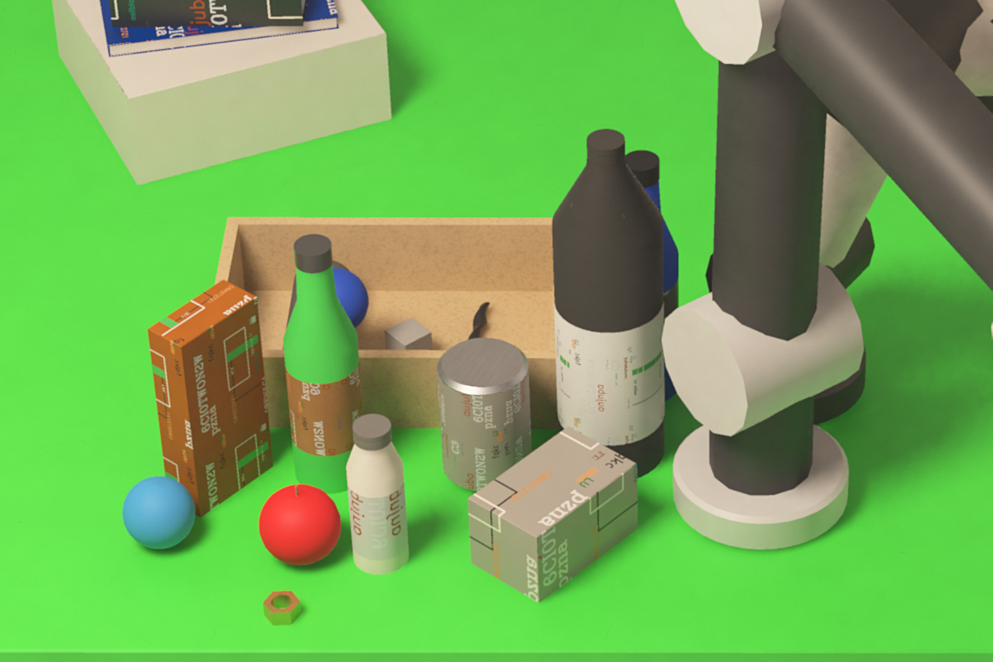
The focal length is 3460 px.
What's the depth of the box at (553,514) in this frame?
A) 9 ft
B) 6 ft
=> A
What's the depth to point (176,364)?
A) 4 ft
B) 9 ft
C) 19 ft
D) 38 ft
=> B
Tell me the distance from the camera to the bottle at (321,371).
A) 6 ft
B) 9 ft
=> B
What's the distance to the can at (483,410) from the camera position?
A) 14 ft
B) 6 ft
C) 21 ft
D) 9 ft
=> D
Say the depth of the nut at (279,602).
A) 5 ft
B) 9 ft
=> B
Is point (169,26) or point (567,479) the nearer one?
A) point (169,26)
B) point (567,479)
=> B
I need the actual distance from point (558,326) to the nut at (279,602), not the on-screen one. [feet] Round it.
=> 1 ft.
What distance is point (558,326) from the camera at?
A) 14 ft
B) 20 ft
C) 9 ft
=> C
